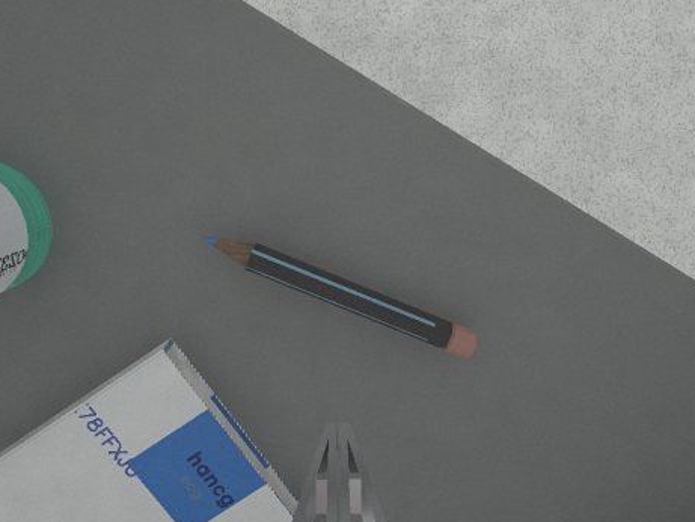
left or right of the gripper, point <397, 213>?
right

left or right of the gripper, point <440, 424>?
right

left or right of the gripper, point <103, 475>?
left

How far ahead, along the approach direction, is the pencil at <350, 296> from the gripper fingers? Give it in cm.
1.9 centimetres ahead.

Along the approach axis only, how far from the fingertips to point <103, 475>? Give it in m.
0.015 metres.

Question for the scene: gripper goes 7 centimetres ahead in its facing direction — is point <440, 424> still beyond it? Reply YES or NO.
NO.

